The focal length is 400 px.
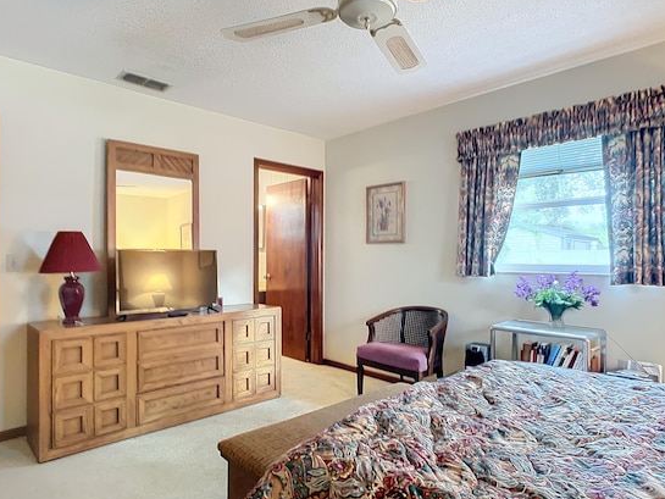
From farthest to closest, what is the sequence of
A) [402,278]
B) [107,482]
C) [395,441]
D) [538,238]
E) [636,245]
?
[402,278] > [538,238] > [636,245] > [107,482] > [395,441]

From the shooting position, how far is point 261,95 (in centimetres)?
352

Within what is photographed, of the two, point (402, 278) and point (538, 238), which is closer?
point (538, 238)

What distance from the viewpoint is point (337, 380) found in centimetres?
421

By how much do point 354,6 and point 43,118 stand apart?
8.42 ft

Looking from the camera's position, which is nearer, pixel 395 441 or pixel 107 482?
pixel 395 441

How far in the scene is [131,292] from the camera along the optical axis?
3.03 metres

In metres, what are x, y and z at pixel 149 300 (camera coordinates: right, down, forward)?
(-1.44, 0.41, 3.11)

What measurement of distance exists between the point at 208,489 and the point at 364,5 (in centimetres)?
252

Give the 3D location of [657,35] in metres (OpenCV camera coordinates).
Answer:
(2.09, -1.37, 2.70)

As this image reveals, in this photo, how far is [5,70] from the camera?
281cm

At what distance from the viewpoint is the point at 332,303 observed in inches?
190

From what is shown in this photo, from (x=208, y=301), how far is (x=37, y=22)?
7.21ft

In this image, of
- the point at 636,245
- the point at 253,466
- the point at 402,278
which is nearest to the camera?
the point at 253,466

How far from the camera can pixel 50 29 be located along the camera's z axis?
2.47 meters

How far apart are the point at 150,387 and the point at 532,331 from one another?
9.17ft

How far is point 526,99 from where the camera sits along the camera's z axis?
11.0 ft

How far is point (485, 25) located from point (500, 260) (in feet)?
6.03

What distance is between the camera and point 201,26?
2467mm

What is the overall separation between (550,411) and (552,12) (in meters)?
2.20

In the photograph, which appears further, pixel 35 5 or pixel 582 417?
pixel 35 5

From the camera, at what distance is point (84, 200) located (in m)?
3.13

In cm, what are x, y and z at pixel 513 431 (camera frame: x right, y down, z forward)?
(59, 60, 133)
